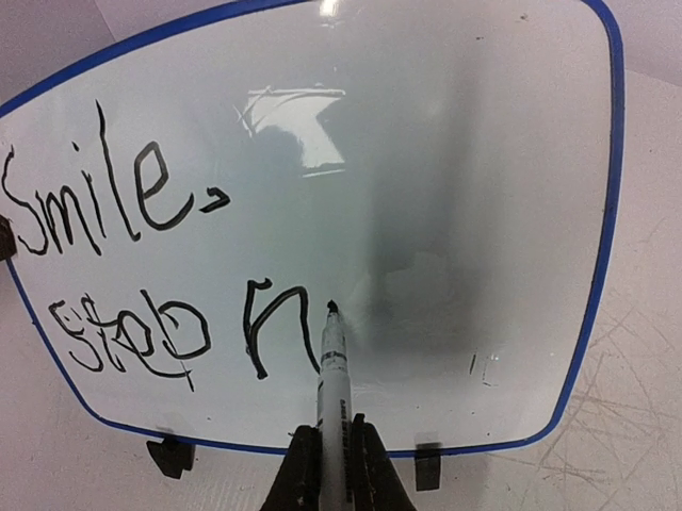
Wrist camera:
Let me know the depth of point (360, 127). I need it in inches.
Roughly 4 in.
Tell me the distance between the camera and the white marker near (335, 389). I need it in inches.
Roughly 4 in.
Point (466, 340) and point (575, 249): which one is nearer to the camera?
Point (575, 249).
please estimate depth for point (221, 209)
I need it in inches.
Roughly 5 in.
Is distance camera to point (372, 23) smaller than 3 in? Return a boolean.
False
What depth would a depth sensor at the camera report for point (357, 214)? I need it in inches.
Roughly 5 in.
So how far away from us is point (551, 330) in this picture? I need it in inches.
Roughly 5 in.
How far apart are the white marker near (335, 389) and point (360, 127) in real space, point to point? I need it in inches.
Roughly 3 in.
